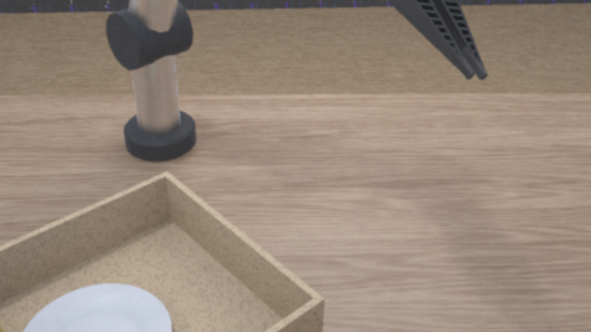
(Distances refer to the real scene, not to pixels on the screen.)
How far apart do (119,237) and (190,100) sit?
0.38 metres

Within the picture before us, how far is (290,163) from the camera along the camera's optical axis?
1.04 metres

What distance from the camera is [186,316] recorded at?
78.9 centimetres

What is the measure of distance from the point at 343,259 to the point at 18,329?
390 millimetres

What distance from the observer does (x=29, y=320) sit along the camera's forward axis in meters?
0.78

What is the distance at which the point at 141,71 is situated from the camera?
3.207ft

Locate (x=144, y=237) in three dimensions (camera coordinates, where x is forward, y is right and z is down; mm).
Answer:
(897, -198, 94)

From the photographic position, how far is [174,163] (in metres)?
1.04

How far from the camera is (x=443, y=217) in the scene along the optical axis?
945 millimetres

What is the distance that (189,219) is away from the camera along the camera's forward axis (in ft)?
2.89

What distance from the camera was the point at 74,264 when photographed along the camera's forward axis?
0.85 meters

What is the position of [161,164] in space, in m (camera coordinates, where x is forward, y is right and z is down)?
(1.037, -0.205, -0.002)

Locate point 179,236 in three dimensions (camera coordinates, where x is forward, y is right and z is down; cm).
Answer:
(89.9, -15.2, 9.3)

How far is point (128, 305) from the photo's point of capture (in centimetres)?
78.8

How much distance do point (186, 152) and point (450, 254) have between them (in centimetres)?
43.2
